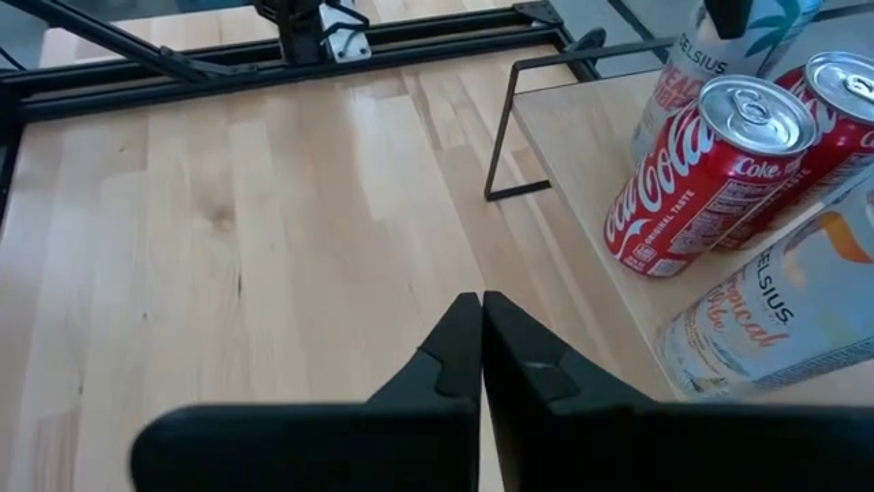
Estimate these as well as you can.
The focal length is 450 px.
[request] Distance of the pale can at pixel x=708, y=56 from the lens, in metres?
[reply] Depth: 0.252 m.
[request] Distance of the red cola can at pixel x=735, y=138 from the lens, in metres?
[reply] Depth: 0.204 m.
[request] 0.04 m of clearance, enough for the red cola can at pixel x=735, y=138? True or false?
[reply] False.
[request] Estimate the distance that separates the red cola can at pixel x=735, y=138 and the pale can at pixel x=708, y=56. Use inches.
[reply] That's roughly 3.1 in.
